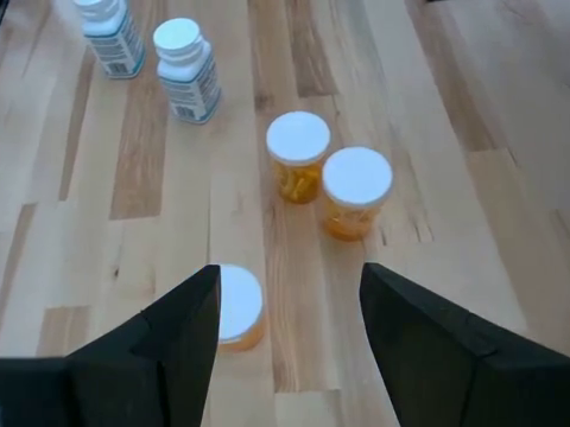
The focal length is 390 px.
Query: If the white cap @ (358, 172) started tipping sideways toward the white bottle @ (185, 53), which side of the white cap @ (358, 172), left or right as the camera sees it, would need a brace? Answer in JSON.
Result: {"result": "left"}
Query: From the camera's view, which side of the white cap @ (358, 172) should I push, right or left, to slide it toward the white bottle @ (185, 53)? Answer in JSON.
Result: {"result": "right"}
